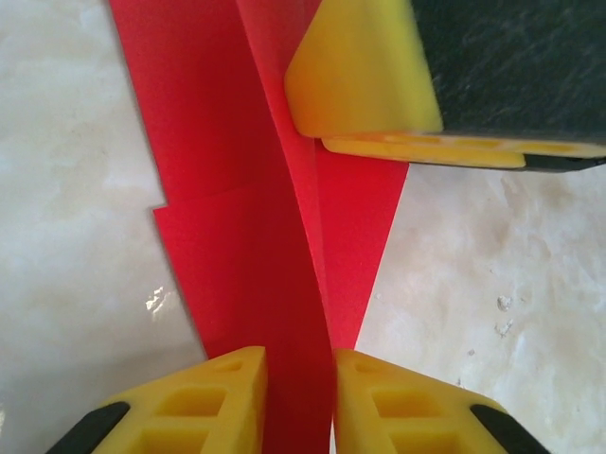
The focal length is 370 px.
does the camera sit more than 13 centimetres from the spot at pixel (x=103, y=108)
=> no
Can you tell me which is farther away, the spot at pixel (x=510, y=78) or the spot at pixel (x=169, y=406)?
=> That's the spot at pixel (x=169, y=406).
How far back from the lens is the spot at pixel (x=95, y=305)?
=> I'd say 8.4 centimetres.
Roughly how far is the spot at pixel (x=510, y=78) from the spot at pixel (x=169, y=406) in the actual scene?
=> The distance is about 7.7 centimetres.
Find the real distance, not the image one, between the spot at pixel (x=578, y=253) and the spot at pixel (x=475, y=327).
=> About 9.8 centimetres apart.
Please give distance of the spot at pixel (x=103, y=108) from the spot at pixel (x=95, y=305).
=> Just about 5.1 centimetres.
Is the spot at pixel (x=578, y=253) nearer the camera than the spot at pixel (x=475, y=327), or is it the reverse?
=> the spot at pixel (x=475, y=327)
